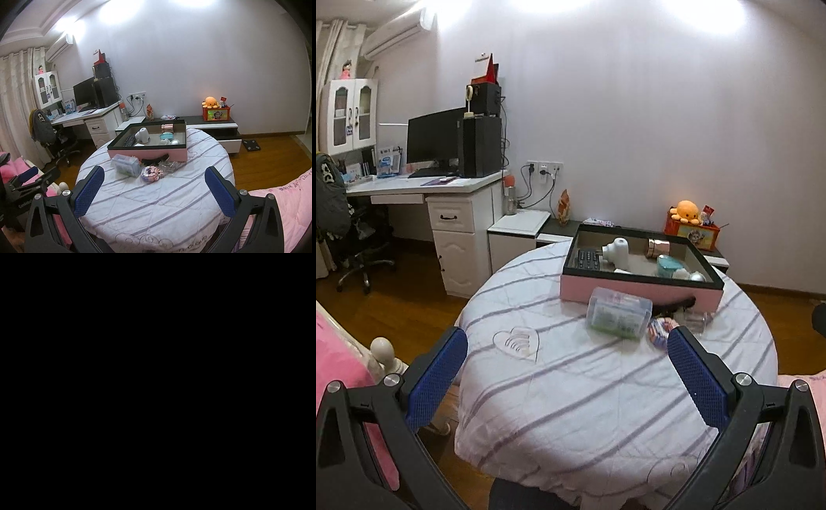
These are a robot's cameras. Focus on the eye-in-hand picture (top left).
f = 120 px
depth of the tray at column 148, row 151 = 37.9 centimetres
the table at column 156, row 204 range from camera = 25.4 centimetres
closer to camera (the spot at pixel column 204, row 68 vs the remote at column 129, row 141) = The remote at column 129, row 141
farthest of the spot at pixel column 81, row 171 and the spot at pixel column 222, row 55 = The spot at pixel column 222, row 55
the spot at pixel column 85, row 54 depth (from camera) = 142.1 centimetres
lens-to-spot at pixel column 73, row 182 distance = 127.6 centimetres
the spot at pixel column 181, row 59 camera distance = 125.8 centimetres
